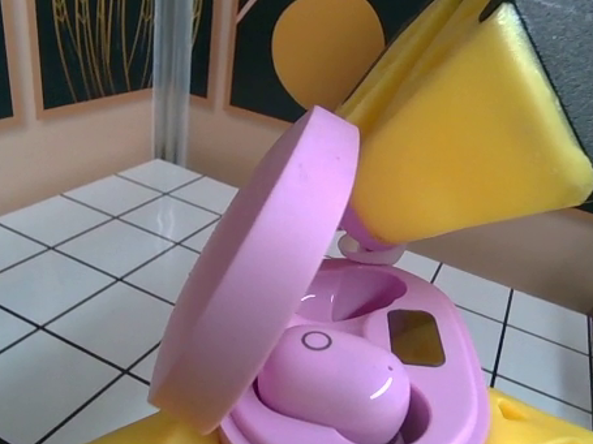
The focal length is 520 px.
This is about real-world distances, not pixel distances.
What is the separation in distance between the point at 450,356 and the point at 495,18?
2.04 inches

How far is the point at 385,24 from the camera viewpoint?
0.698 meters

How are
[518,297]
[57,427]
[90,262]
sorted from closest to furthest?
[57,427]
[90,262]
[518,297]

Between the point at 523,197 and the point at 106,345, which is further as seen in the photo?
the point at 106,345

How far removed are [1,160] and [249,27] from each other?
386mm

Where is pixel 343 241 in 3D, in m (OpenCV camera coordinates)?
(0.009, 0.004, 0.100)

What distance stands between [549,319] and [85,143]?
675 mm

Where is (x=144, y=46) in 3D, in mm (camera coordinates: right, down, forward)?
(-231, -268, 806)

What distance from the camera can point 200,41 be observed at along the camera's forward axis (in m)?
0.830

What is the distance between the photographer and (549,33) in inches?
3.08

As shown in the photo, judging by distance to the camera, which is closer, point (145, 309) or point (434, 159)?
point (434, 159)

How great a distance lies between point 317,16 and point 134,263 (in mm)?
423

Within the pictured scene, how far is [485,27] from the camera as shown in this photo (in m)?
0.077

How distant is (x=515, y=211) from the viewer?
8.2 centimetres

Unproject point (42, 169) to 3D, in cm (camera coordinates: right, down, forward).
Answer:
(-33.5, -6.9, 70.6)

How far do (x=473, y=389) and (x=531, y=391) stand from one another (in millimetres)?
504

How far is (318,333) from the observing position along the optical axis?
0.072 m

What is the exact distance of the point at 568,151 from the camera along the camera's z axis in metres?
0.078

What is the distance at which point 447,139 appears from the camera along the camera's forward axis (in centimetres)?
8.2

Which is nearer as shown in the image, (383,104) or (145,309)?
(383,104)

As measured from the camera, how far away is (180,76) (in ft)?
2.798

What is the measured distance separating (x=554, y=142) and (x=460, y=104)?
0.016 meters

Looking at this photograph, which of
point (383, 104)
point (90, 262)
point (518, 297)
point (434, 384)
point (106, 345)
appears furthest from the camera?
point (518, 297)
